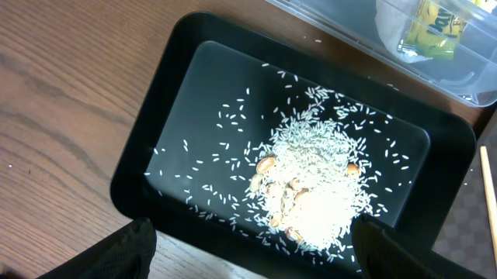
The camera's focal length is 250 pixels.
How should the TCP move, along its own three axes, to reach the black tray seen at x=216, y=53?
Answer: Left by 3.3 centimetres, up by 3.9 centimetres and forward by 18.9 centimetres
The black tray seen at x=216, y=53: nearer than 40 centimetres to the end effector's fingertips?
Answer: Yep
